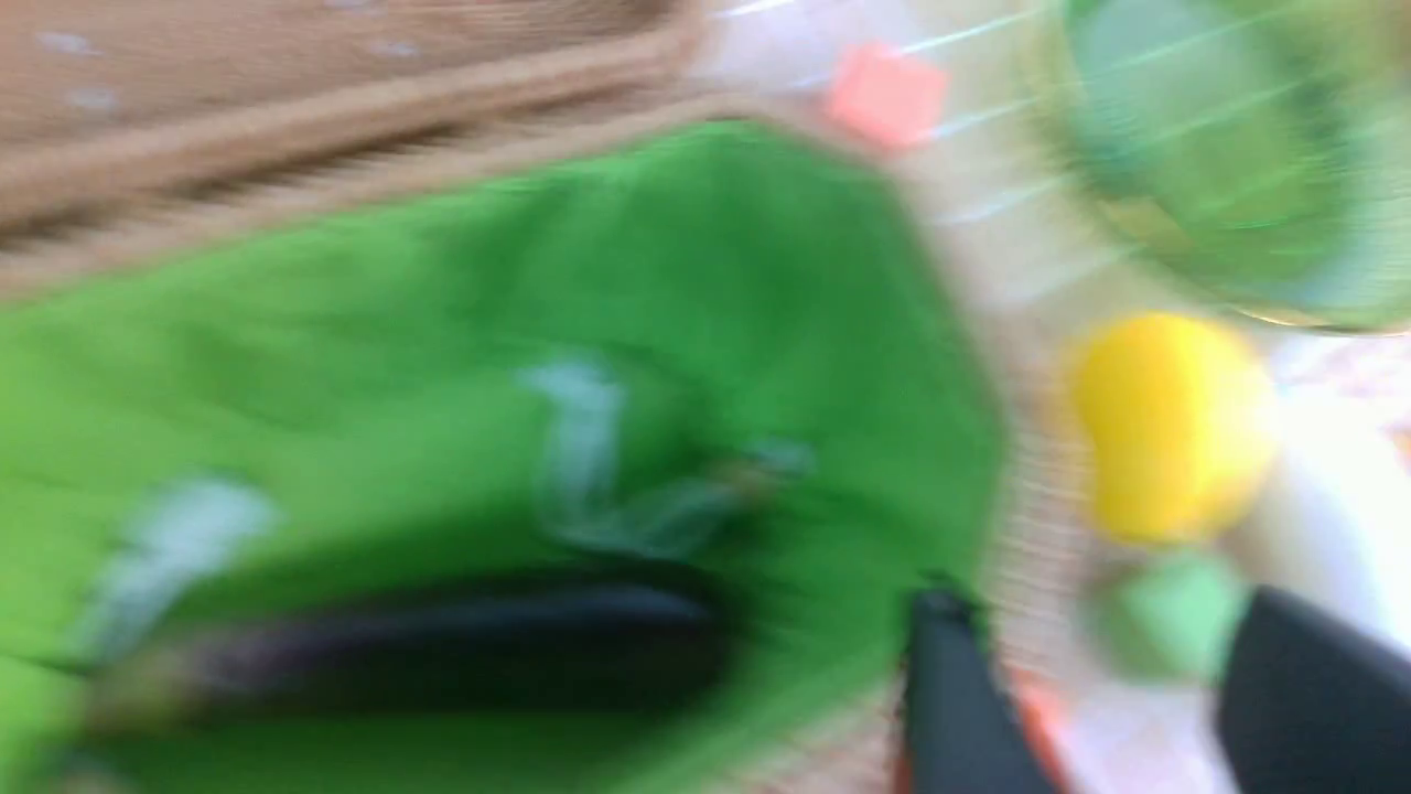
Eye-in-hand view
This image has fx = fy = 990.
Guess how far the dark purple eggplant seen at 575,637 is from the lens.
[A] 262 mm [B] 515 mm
A
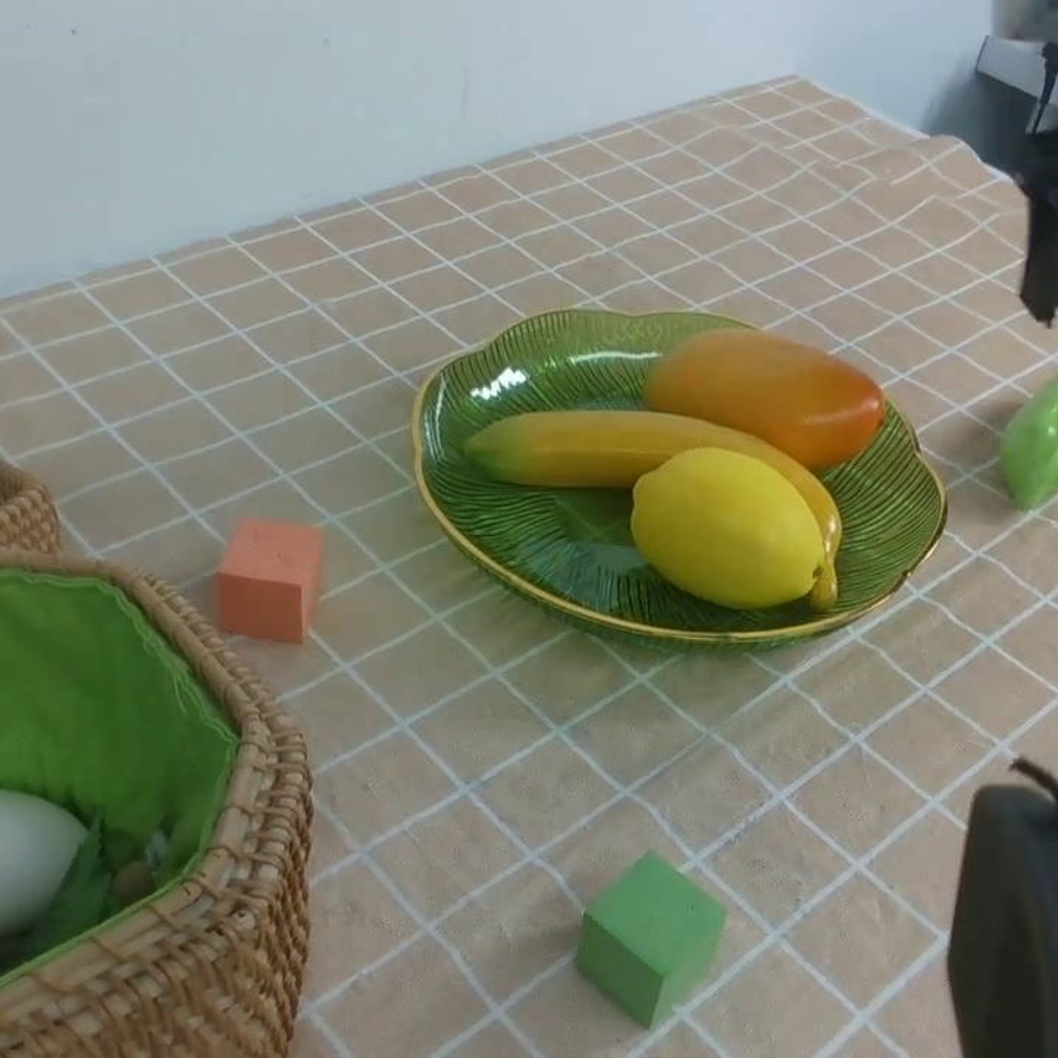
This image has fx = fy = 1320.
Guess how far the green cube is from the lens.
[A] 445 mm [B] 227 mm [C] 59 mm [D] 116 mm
A
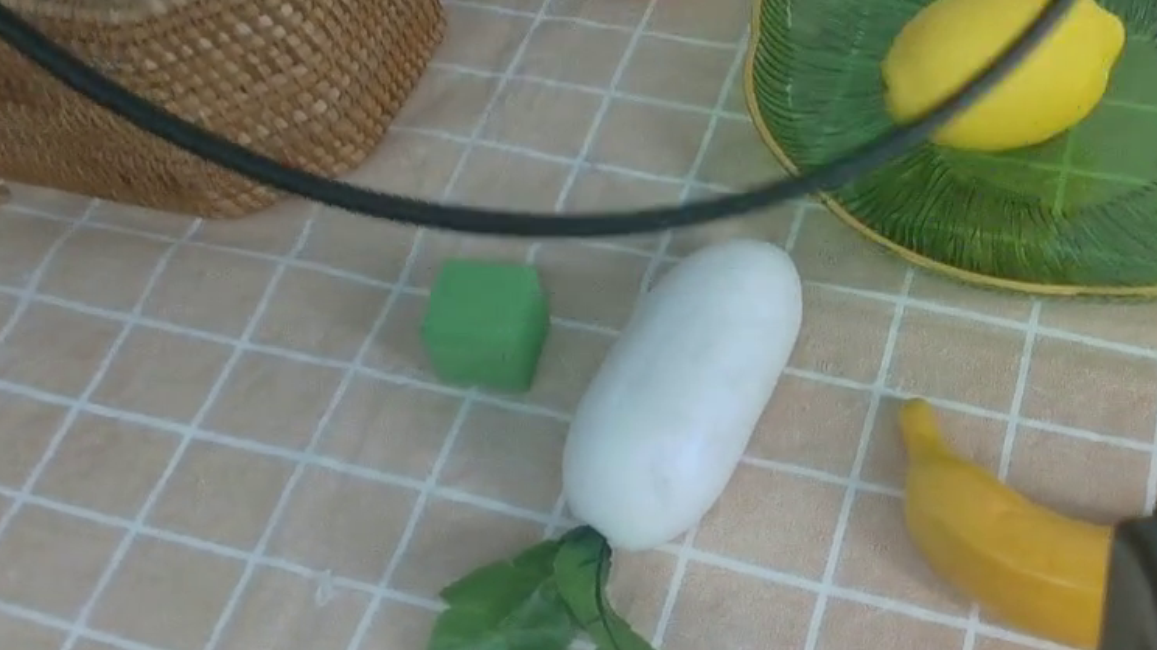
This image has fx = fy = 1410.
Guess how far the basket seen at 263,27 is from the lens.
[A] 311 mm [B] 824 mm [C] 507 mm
C
